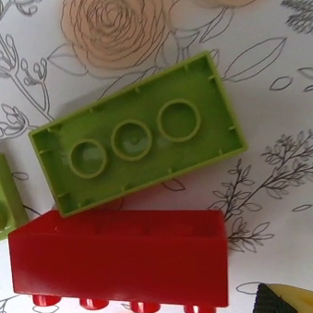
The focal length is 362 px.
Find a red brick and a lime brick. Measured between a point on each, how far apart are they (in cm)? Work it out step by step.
Red brick: at (123, 259), depth ≈ 10.0 cm
Lime brick: at (136, 133), depth ≈ 11.7 cm
Difference in the image plane ≈ 3.7 cm
Depth difference = 11.7 − 10.0 = 1.7 cm
Total distance = √(difference in the image plane² + depth difference²) = √(3.7² + 1.7²) = 4.1 cm
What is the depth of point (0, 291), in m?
0.148
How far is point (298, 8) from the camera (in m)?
0.109
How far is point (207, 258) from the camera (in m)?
0.093
